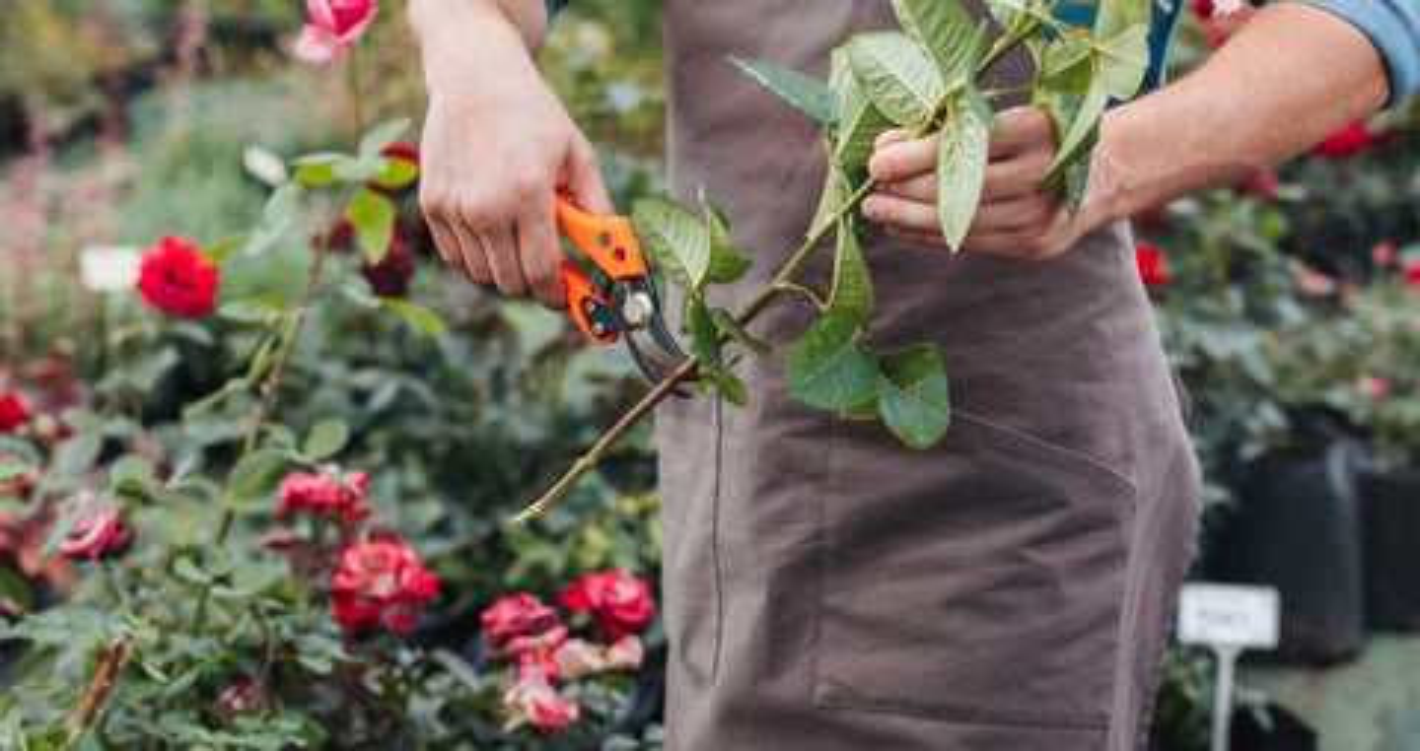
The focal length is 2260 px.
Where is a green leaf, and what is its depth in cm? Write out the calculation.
Pixel: (959, 170)
Edges: (954, 249), (965, 99)
Size in pixels = √((965 − 954)² + (249 − 99)²) = 150 px
Actual size ≈ 6.8 cm
Depth = focal length × actual size / size in pixels = 2260 × 6.8 / 150 = 102.5 cm
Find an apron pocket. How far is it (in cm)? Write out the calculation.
Pixel: (971, 578)
Edges: (823, 554), (1122, 601)
Size in pixels = √((1122 − 823)² + (601 − 554)²) = 303 px
Actual size ≈ 16.7 cm
Depth = focal length × actual size / size in pixels = 2260 × 16.7 / 303 = 124.6 cm
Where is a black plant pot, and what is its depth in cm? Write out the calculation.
Pixel: (1300, 548)
Edges: (1291, 453), (1314, 663)
Size in pixels = √((1314 − 1291)² + (663 − 453)²) = 211 px
Actual size ≈ 24.8 cm
Depth = focal length × actual size / size in pixels = 2260 × 24.8 / 211 = 265.6 cm
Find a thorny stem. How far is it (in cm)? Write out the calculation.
Pixel: (773, 285)
Edges: (513, 521), (1033, 19)
Size in pixels = √((1033 − 513)² + (521 − 19)²) = 723 px
Actual size ≈ 36.3 cm
Depth = focal length × actual size / size in pixels = 2260 × 36.3 / 723 = 113.5 cm
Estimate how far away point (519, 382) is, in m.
2.374
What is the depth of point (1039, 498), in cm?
124.0
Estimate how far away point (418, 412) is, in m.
2.293
